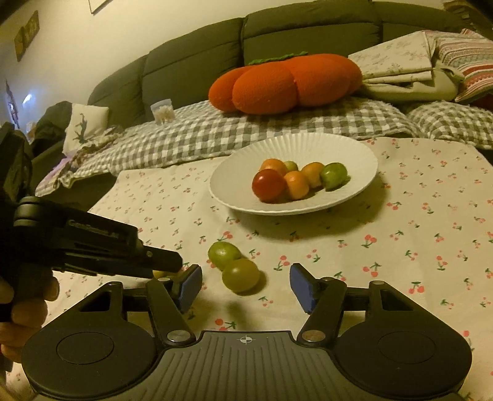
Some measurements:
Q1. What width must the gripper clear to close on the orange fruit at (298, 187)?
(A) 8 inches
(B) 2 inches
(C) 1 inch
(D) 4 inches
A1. (C)

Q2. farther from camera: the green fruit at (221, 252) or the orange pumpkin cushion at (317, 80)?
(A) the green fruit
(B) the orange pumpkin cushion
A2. (B)

